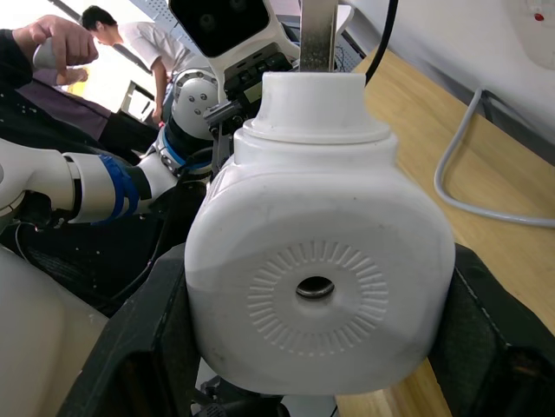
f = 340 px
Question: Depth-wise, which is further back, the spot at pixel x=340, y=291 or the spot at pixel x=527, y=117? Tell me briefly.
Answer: The spot at pixel x=527, y=117 is farther.

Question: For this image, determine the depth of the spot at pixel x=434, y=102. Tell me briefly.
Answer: Roughly 17.8 in from the viewpoint.

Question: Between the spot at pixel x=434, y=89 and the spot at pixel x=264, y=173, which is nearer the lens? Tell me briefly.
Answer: Looks like the spot at pixel x=264, y=173.

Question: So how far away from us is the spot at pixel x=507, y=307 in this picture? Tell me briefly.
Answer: The spot at pixel x=507, y=307 sits about 2.4 in away.

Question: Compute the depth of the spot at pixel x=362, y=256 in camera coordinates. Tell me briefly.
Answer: 2.7 in from the camera.

